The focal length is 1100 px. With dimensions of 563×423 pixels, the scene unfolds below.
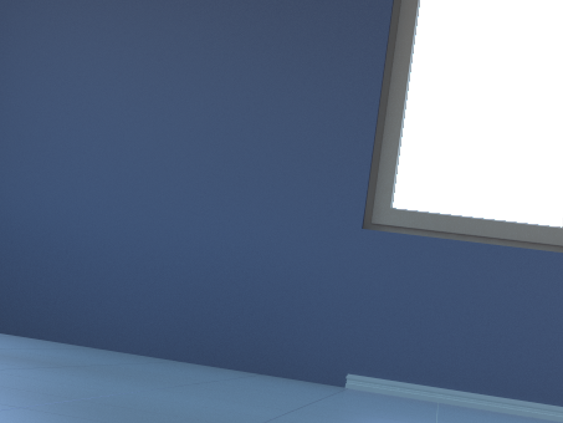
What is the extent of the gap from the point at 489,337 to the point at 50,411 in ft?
10.2

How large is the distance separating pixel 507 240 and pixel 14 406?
328 cm

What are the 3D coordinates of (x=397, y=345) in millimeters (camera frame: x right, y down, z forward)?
(505, 591, 4931)

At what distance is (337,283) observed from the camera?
5.00 m

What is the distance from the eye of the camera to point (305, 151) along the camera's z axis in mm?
5094

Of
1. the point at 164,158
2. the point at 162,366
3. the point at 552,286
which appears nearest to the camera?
the point at 162,366

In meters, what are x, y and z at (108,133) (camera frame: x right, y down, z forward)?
(-0.83, -0.37, 5.24)

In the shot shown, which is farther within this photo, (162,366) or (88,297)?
(88,297)

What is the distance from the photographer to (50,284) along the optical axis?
5188 millimetres

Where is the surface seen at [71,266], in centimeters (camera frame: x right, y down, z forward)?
(-100, 26, 518)

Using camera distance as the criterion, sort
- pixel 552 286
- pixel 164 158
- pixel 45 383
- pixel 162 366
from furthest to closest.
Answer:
1. pixel 164 158
2. pixel 552 286
3. pixel 162 366
4. pixel 45 383

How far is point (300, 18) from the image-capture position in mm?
5173

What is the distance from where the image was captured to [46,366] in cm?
336

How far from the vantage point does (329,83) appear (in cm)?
511

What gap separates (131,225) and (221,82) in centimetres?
79

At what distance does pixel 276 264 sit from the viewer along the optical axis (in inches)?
199

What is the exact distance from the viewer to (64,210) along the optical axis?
5225 mm

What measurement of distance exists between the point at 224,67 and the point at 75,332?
1433 mm

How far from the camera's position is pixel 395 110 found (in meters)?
5.10

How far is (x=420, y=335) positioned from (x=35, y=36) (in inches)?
91.9

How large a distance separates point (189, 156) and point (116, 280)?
68 centimetres

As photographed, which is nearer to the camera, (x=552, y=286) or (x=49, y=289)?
(x=552, y=286)
